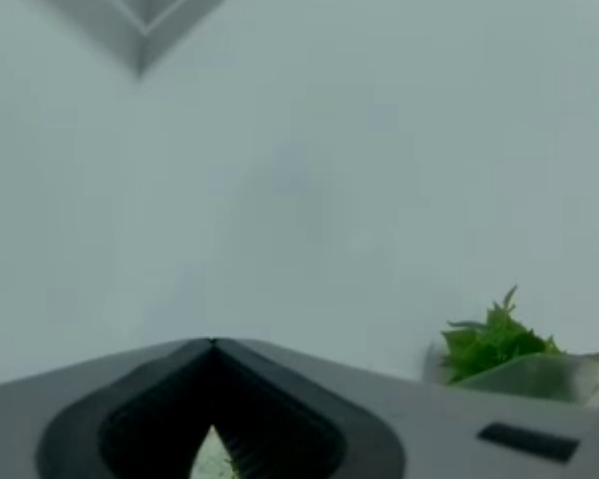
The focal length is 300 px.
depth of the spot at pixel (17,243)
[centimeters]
approx. 32.4 centimeters

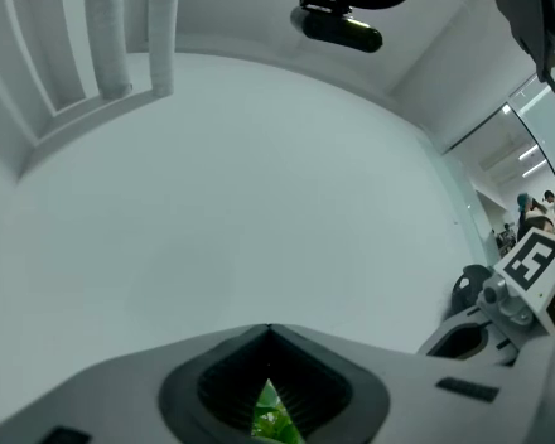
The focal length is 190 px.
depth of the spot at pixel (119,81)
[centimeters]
approx. 51.8 centimeters

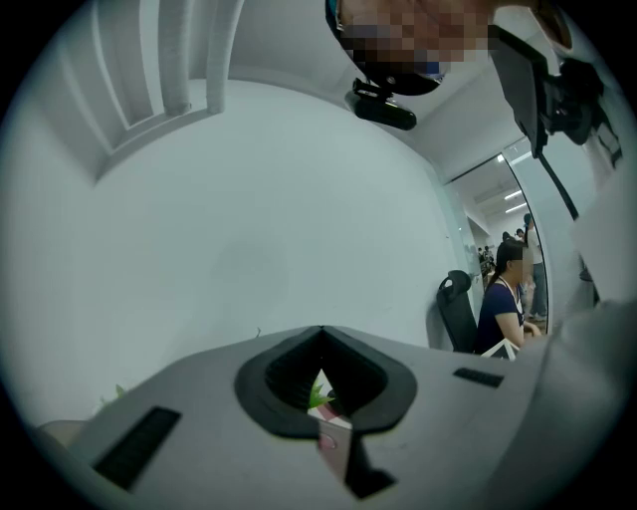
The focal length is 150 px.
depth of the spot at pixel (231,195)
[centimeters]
approx. 43.7 centimeters

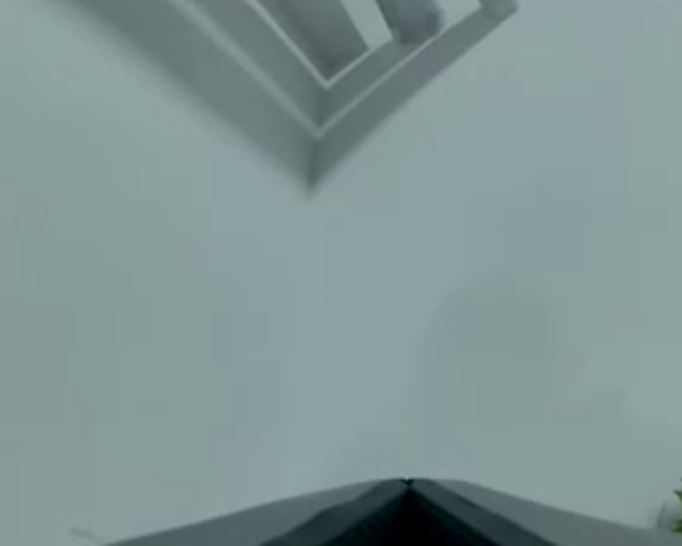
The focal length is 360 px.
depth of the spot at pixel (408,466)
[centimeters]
approx. 50.6 centimeters

